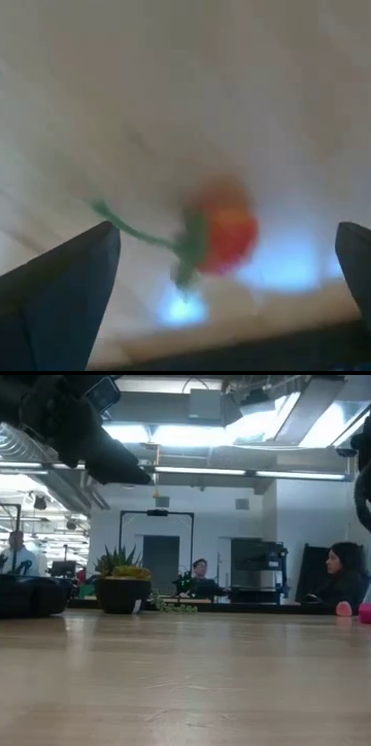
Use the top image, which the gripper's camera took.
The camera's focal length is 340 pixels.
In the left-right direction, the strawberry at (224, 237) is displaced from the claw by 0.3 cm left.
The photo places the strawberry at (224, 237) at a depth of 11.2 cm.
